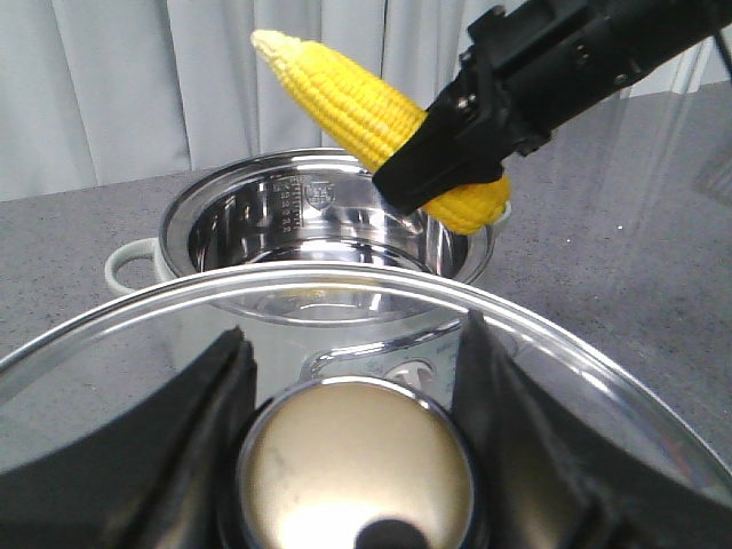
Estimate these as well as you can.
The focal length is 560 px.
Tell me the distance from the viewpoint to the point at 148,321. Use cm. Roughly is fine.
20
Depth of the point at 361,88 minus depth of the point at 197,469? Use cm. Roughly is fine.
25
Does the point at 364,96 appear closer to the camera than the point at 567,93 in this picture? Return a boolean.
false
Is the point at 660,96 less than 200 centimeters out from the lens? Return a boolean.
true
Taking depth into account, what's the distance between the point at 567,93 and the point at 148,321? Use cm. Roughly is fine.
21
What's the camera's distance to the point at 109,273? Use cm. Roughly is fine.
36
How far does the point at 197,469 sit from the point at 361,88? Use cm. Roughly is fine.
28
